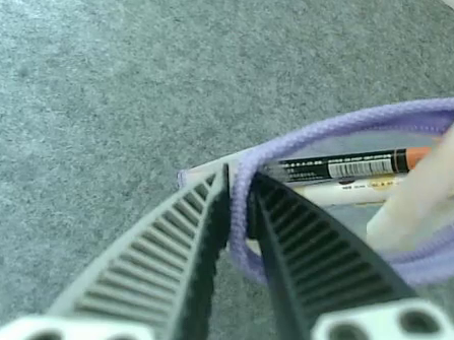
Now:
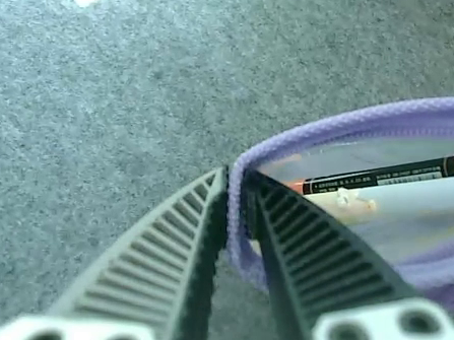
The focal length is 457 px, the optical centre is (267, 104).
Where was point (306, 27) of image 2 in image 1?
out of view
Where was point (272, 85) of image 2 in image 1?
[151, 51]
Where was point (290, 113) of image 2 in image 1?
[178, 73]
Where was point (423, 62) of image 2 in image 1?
out of view
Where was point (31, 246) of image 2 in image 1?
out of view
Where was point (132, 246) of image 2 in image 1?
on the gripper
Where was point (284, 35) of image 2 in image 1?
out of view
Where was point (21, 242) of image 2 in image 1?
out of view
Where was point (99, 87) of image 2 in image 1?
out of view
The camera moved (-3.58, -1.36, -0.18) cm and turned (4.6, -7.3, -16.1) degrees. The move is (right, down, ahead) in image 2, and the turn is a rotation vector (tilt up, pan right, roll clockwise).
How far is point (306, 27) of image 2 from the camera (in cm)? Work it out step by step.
Match in image 1: out of view, so can't triangulate
Depth by eye ≈ 39.0 cm
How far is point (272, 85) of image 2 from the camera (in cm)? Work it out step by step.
Match in image 1: (151, 51)
Lens distortion: small
Without the rotation = (151, 51) rotated by (-4.6, 7.3, 16.1) degrees = (225, 67)
Parallax in x = 225 - 272 = -47 px
Pixels from centre = 225 - 267 = -42 px
Depth = (focal length * move right - pixels from centre * move ahead) / parallax = (457 * (-3.58) - (-42) * (-0.18)) / (-47) = (-1636.06 - 7.56) / (-47) = -1643.62 / (-47) = 35.0 cm
